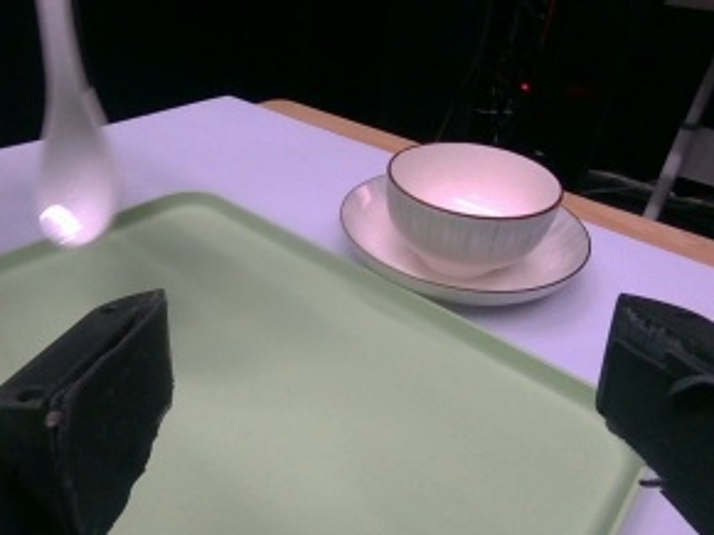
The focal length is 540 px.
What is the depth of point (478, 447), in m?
0.260
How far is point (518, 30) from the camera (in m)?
1.799
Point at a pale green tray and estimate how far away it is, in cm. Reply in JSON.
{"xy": [385, 457], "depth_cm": 25.3}
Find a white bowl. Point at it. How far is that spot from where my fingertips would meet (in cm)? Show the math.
Where the fingertips would meet: pixel (373, 337), depth ≈ 11.2 cm
White bowl: pixel (476, 196), depth ≈ 38.8 cm
Ahead = object depth - fingertip depth = 38.8 - 11.2 = 27.6 cm
Right of the fingertips ≈ 9.7 cm
Down from the fingertips ≈ -8.2 cm
Straight-line distance = √(ahead² + right² + down²) = √(27.6² + 9.7² + (-8.2)²) = 30.4 cm
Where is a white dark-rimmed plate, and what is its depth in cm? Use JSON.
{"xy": [537, 277], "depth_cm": 35.8}
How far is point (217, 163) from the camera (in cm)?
52.4
